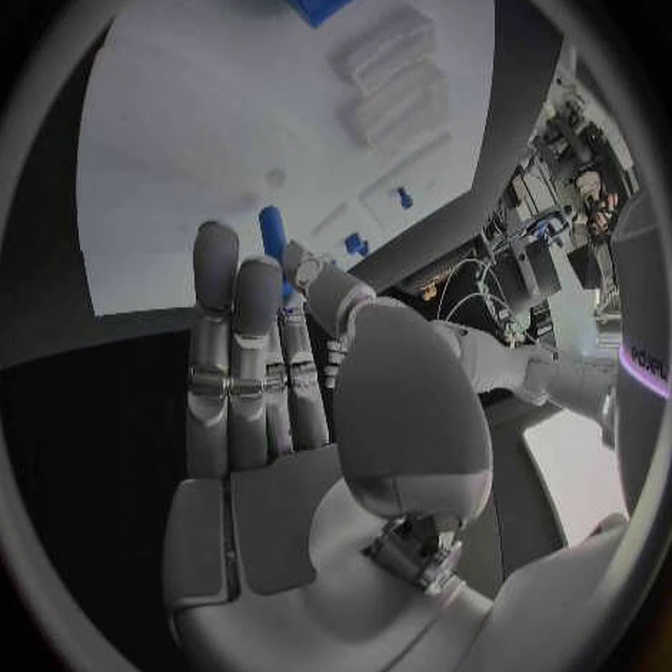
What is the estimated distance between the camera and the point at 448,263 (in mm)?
1299

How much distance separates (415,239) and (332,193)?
0.287 meters

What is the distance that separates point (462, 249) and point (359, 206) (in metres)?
1.366

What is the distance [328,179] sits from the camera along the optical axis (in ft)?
0.489

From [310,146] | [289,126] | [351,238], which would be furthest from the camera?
[351,238]

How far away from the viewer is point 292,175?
5.09 inches

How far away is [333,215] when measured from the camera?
199 millimetres

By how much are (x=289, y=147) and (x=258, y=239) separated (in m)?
0.086

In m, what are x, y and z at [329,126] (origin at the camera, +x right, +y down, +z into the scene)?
(-0.003, -0.116, 0.103)

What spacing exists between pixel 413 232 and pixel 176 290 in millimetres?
400

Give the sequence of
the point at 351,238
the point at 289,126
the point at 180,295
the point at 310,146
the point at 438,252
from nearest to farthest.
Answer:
1. the point at 289,126
2. the point at 310,146
3. the point at 180,295
4. the point at 351,238
5. the point at 438,252

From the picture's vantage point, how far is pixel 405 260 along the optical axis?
1.645 ft

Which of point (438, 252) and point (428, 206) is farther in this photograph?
point (438, 252)

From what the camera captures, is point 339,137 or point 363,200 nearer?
point 339,137

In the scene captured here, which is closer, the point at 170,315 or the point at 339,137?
the point at 339,137

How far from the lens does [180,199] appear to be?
0.092m

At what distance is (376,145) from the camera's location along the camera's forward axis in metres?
0.130

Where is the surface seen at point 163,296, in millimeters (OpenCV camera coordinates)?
(-193, -36, 161)

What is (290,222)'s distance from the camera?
179 mm

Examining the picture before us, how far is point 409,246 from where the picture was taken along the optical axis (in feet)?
1.363

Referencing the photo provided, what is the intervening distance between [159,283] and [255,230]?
111mm

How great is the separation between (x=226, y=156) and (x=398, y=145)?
140mm

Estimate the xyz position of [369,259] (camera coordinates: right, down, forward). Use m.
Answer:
(0.071, -0.129, 0.390)
